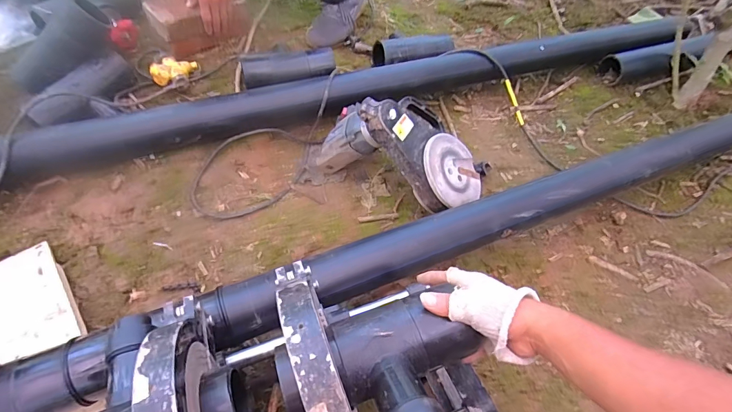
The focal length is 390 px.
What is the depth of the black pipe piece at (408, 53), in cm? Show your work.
Endpoints: (371, 54), (453, 40)
Actual size ~ 23.4 cm
Size in the image = sqrt((453 - 371)**2 + (54 - 40)**2) = 83 px
Distance from the camera = focal length * actual size / size in the image = 390 * 23.4 / 83 = 110.0 cm
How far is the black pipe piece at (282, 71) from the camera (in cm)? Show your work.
Endpoints: (240, 75), (334, 59)
Actual size ~ 23.6 cm
Size in the image = sqrt((334 - 240)**2 + (75 - 59)**2) = 95 px
Distance from the camera = focal length * actual size / size in the image = 390 * 23.6 / 95 = 96.9 cm
